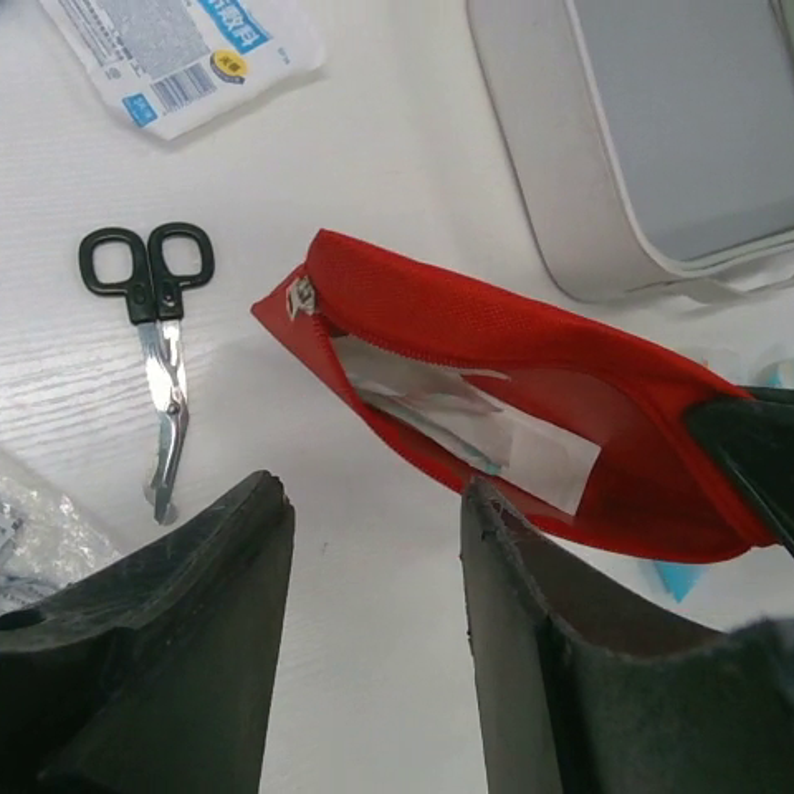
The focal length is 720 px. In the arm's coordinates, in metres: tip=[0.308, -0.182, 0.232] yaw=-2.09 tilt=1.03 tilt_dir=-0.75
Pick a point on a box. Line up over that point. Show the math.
Box: pixel (718, 123)
Where the gripper would land: (233, 476)
Offset right in the image ~ 0.312 m
Offset up in the image ~ 0.238 m
Image right, in the arm's axes = (cos(yaw), sin(yaw)) = (cos(-2.09), sin(-2.09)) = (-0.496, -0.868)
Image up, in the arm's axes = (-sin(yaw), cos(yaw)) = (0.868, -0.496)
Move = offset right * image right + offset up * image up = 0.312 * (-0.496, -0.868) + 0.238 * (0.868, -0.496) = (0.052, -0.389) m
Goal = tip + move = (0.308, -0.182) + (0.052, -0.389) = (0.360, -0.571) m
Distance to move = sqrt(0.052**2 + (-0.389)**2) = 0.392 m
Lined up already (within 0.02 m)? 0.392 >= 0.02, so no
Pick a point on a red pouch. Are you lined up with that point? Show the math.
Red pouch: pixel (597, 381)
Where the gripper would land: (233, 476)
Offset right in the image ~ 0.084 m
Offset up in the image ~ 0.031 m
Image right, in the arm's axes = (cos(yaw), sin(yaw)) = (cos(-2.09), sin(-2.09)) = (-0.496, -0.868)
Image up, in the arm's axes = (-sin(yaw), cos(yaw)) = (0.868, -0.496)
Move = offset right * image right + offset up * image up = 0.084 * (-0.496, -0.868) + 0.031 * (0.868, -0.496) = (-0.015, -0.088) m
Goal = tip + move = (0.308, -0.182) + (-0.015, -0.088) = (0.293, -0.270) m
Distance to move = sqrt((-0.015)**2 + (-0.088)**2) = 0.089 m
Lined up (within 0.02 m)? 0.089 >= 0.02, so no
